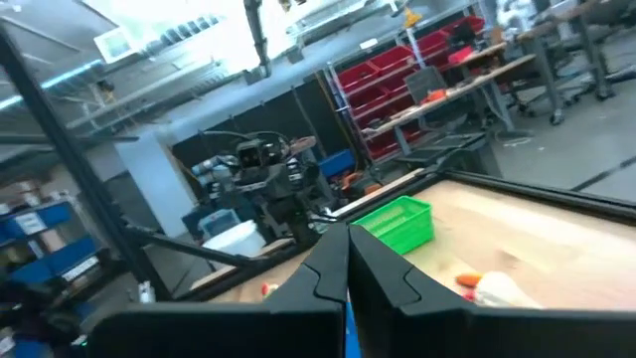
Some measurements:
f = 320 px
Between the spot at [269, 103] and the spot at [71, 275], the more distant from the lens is the spot at [269, 103].
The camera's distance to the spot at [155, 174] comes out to 4.2 metres.
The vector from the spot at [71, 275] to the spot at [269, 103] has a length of 3.4 metres.
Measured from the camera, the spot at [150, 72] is 3.8 metres away.
